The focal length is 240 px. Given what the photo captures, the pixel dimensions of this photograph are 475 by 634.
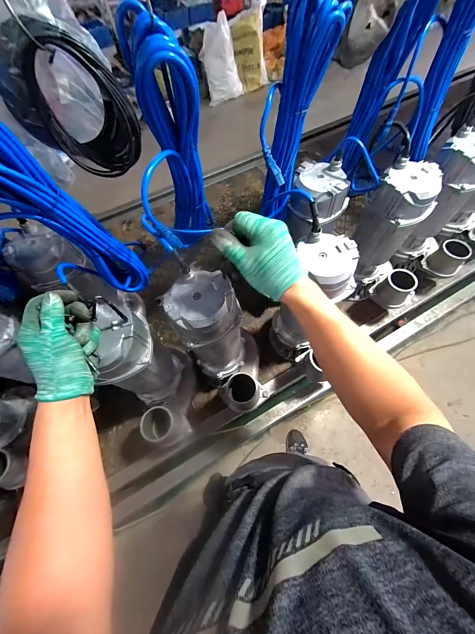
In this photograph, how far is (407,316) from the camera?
921 millimetres

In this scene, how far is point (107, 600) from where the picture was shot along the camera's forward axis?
0.861ft

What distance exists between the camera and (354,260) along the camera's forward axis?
42.7cm

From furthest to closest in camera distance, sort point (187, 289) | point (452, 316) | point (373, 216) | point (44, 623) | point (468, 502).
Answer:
1. point (452, 316)
2. point (373, 216)
3. point (187, 289)
4. point (44, 623)
5. point (468, 502)

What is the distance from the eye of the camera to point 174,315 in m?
0.399

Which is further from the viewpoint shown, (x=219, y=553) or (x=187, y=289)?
(x=187, y=289)

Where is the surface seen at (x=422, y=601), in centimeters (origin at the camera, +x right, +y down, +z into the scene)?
(12.5, 19.1, 16.3)

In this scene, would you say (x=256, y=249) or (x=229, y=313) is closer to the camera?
(x=256, y=249)

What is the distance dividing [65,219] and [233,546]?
19.11 inches

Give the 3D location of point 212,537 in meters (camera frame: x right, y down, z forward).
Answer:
(-0.033, 0.295, 0.325)

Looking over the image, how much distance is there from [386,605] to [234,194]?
1.250m

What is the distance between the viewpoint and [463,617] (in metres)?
0.150

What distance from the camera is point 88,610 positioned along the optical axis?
0.814 ft

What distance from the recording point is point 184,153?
0.379 metres

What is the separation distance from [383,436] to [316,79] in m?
0.537

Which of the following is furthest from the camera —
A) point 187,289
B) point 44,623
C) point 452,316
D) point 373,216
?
point 452,316

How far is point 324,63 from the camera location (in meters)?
0.356

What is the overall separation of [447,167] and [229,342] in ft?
2.194

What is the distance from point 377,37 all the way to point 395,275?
0.476m

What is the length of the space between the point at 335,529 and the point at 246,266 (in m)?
0.291

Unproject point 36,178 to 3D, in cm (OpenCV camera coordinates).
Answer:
(-25.3, -17.4, 30.5)

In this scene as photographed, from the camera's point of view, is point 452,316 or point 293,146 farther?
point 452,316

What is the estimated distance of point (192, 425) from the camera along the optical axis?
2.228ft
